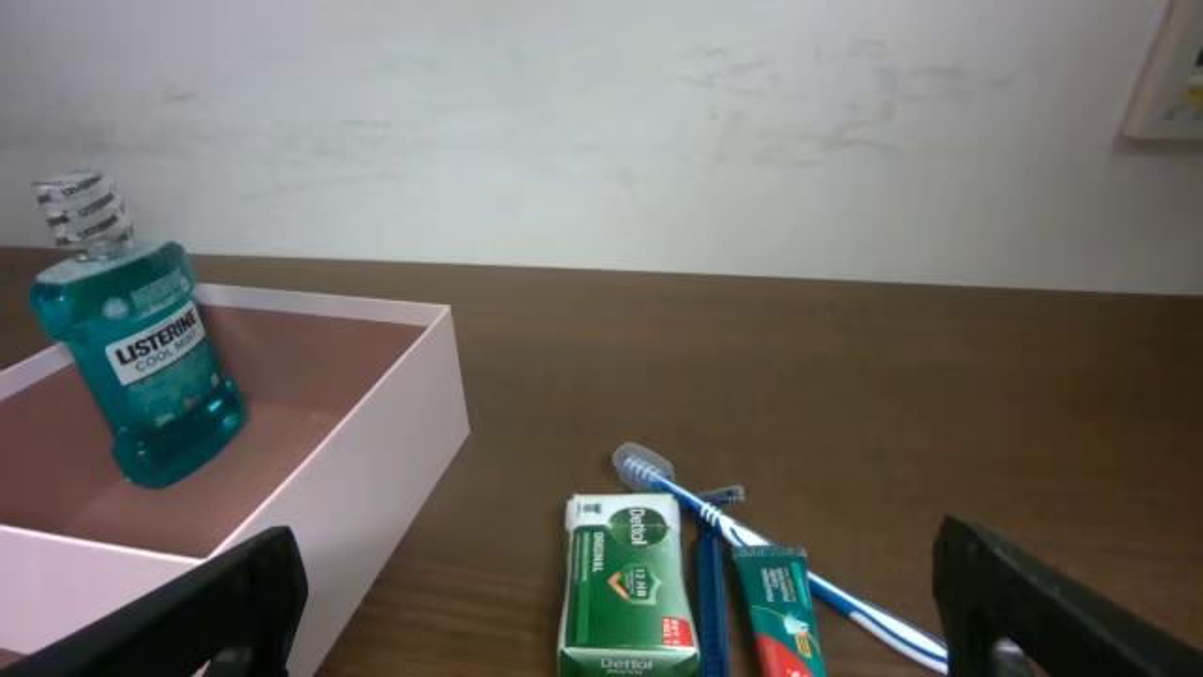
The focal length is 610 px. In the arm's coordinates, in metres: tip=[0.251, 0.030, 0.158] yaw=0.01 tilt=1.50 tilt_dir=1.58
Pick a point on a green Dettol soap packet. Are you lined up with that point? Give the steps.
Green Dettol soap packet: at (628, 636)
Going straight down, the gripper lands: below the image
Gap right in the image ≈ 0.010 m
Gap up in the image ≈ 0.085 m
Image right, in the arm's axes = (cos(yaw), sin(yaw)) = (cos(0.01), sin(0.01)) = (1.000, 0.010)
Image up, in the arm's axes = (-sin(yaw), cos(yaw)) = (-0.010, 1.000)
Move = gap right × image right + gap up × image up = 0.010 × (1.000, 0.010) + 0.085 × (-0.010, 1.000) = (0.009, 0.085) m
New position = tip + move = (0.251, 0.030) + (0.009, 0.085) = (0.260, 0.115) m
Distance to move = √(0.009² + 0.085²) = 0.085 m
Lined up (within 0.02 m)? 0.085 ≥ 0.02, so no
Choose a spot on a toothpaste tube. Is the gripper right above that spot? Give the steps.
Toothpaste tube: at (771, 565)
Going straight down, the gripper lands: below the image
Gap right in the image ≈ 0.077 m
Gap up in the image ≈ 0.129 m
Image right, in the arm's axes = (cos(yaw), sin(yaw)) = (cos(0.01), sin(0.01)) = (1.000, 0.010)
Image up, in the arm's axes = (-sin(yaw), cos(yaw)) = (-0.010, 1.000)
Move = gap right × image right + gap up × image up = 0.077 × (1.000, 0.010) + 0.129 × (-0.010, 1.000) = (0.076, 0.130) m
New position = tip + move = (0.251, 0.030) + (0.076, 0.130) = (0.327, 0.160) m
Distance to move = √(0.076² + 0.130²) = 0.151 m
Lined up (within 0.02 m)? 0.151 ≥ 0.02, so no
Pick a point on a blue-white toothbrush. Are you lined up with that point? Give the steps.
Blue-white toothbrush: at (645, 471)
Going straight down, the gripper lands: below the image
Gap right in the image ≈ 0.024 m
Gap up in the image ≈ 0.190 m
Image right, in the arm's axes = (cos(yaw), sin(yaw)) = (cos(0.01), sin(0.01)) = (1.000, 0.010)
Image up, in the arm's axes = (-sin(yaw), cos(yaw)) = (-0.010, 1.000)
Move = gap right × image right + gap up × image up = 0.024 × (1.000, 0.010) + 0.190 × (-0.010, 1.000) = (0.022, 0.190) m
New position = tip + move = (0.251, 0.030) + (0.022, 0.190) = (0.273, 0.220) m
Distance to move = √(0.022² + 0.190²) = 0.191 m
Lined up (within 0.02 m)? 0.191 ≥ 0.02, so no
